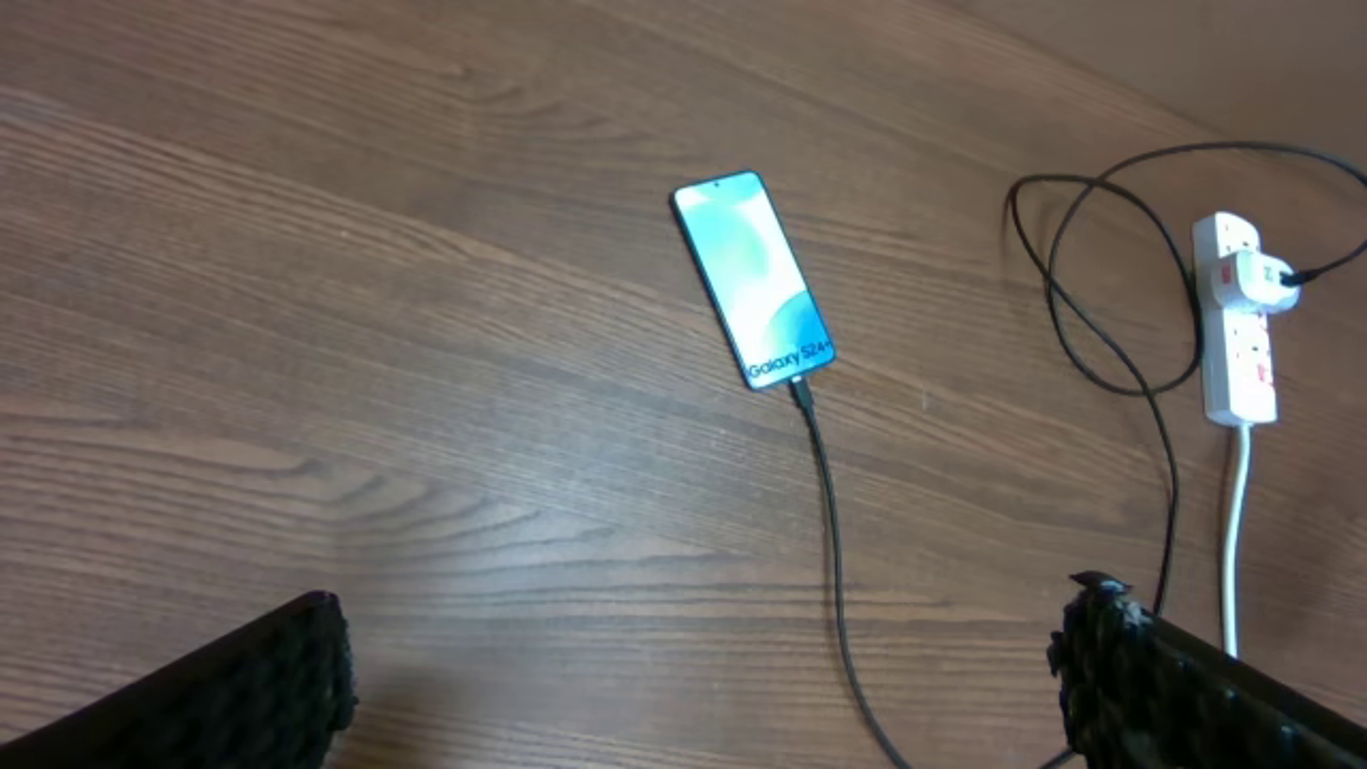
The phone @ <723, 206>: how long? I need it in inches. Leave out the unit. 6.0
